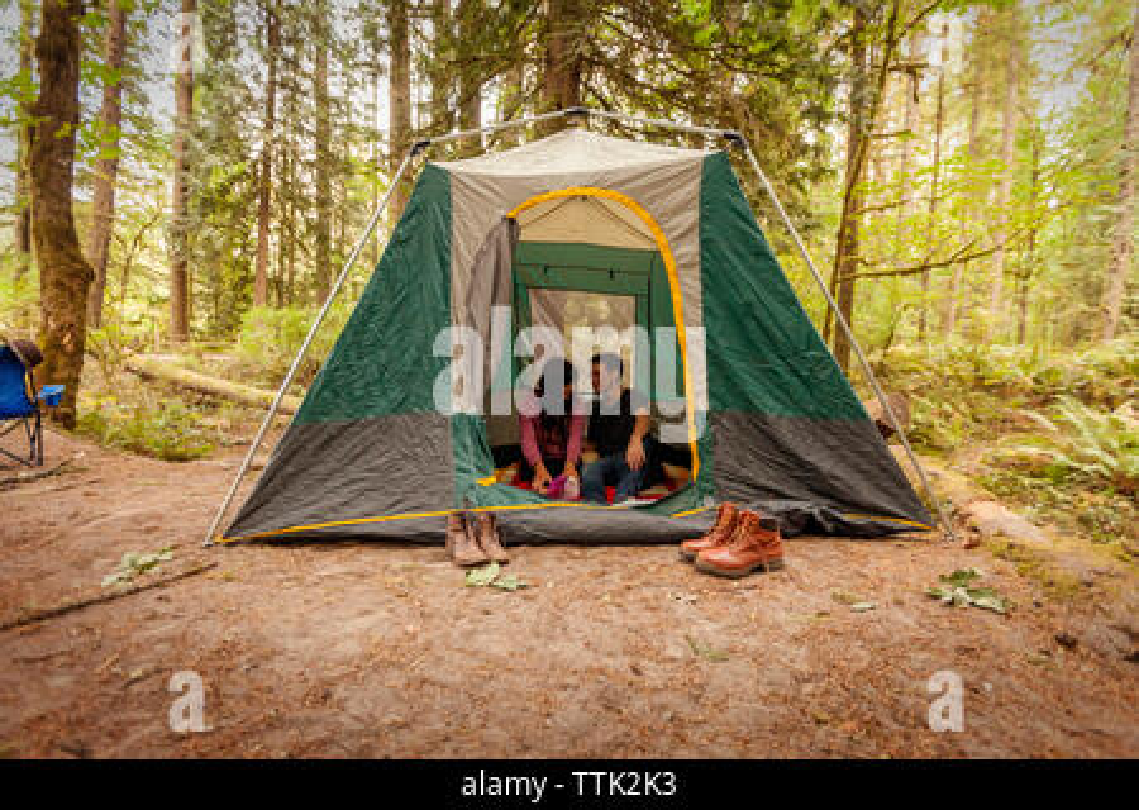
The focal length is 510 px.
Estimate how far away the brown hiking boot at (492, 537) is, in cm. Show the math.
Opposite edges: (479, 512), (498, 563)
Real size ≈ 28.9 cm
Apparent size = √((498 − 479)² + (563 − 512)²) = 54 px
Distance = focal length × real size ÷ apparent size = 510 × 28.9 ÷ 54 = 272.9 cm
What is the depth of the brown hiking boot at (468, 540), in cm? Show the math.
Opposite edges: (466, 512), (466, 567)
Real size ≈ 27.8 cm
Apparent size = 567 − 512 = 55 px
Distance = focal length × real size ÷ apparent size = 510 × 27.8 ÷ 55 = 257.8 cm
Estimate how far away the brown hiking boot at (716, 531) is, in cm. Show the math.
Opposite edges: (685, 560), (739, 507)
Real size ≈ 38.6 cm
Apparent size = √((739 − 685)² + (560 − 507)²) = 76 px
Distance = focal length × real size ÷ apparent size = 510 × 38.6 ÷ 76 = 259.0 cm
